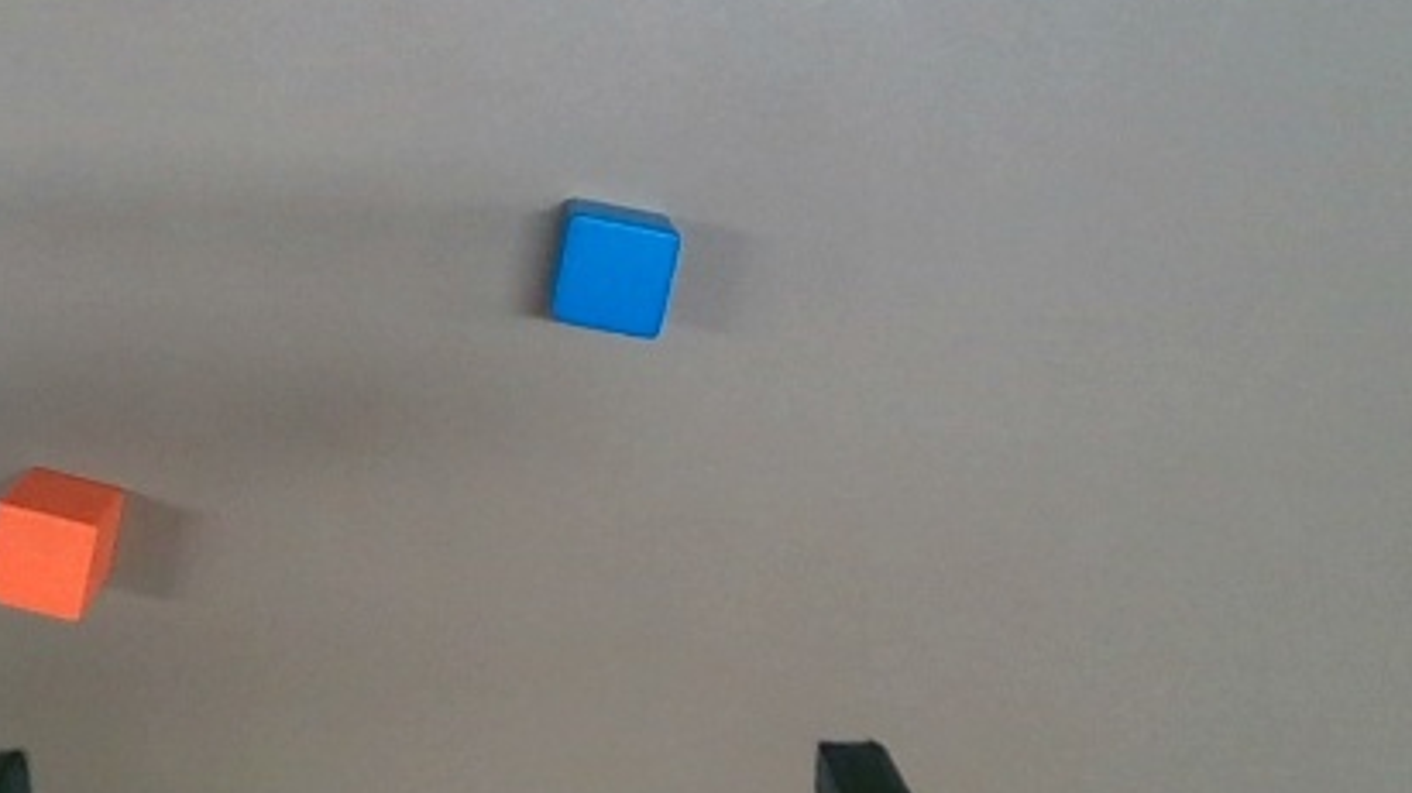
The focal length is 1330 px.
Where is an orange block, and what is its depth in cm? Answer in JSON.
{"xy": [49, 533], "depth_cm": 61.3}
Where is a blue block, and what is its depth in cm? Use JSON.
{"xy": [616, 252], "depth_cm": 58.8}
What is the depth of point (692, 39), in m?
0.61
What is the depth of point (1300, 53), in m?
0.61
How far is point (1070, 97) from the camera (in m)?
0.62
